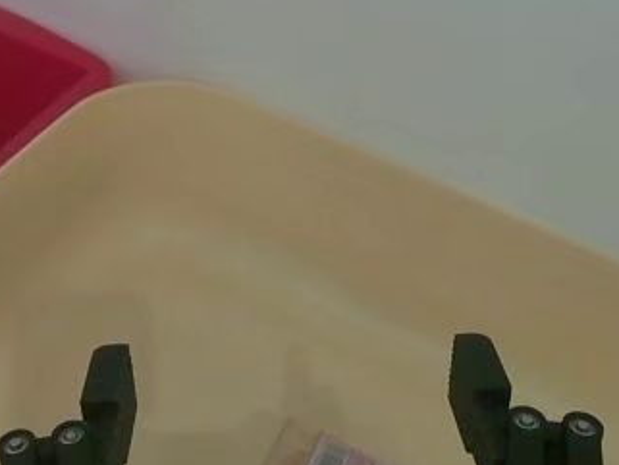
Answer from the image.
[INFO] the spot at pixel (215, 109) depth (from camera): 29.2 centimeters.
[INFO] the spot at pixel (533, 76) distance from viewpoint: 26.0 centimeters.
[INFO] the spot at pixel (211, 188) z-depth: 31.5 centimeters.
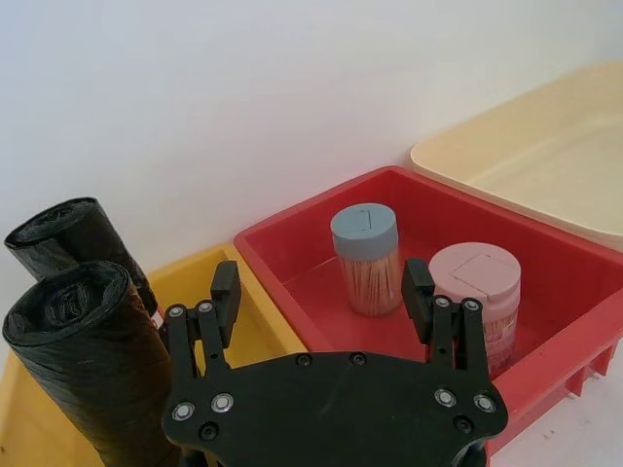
[INFO] the spot at pixel (332, 340) depth (from camera): 31.1 centimeters.
[INFO] the spot at pixel (609, 374) distance from viewpoint: 25.1 centimeters.
[INFO] the spot at pixel (279, 292) z-depth: 27.1 centimeters.
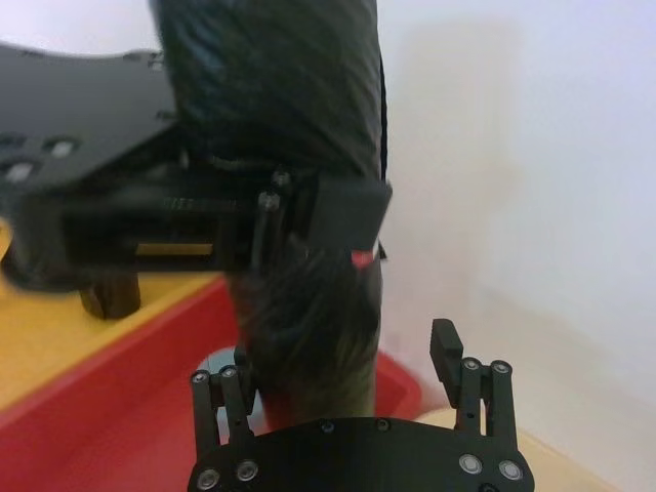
[INFO] the spot at pixel (456, 98) depth (from camera): 18.8 centimeters.
[INFO] the spot at pixel (487, 215) distance from viewpoint: 20.3 centimeters.
[INFO] the spot at pixel (322, 458) z-depth: 10.1 centimeters.
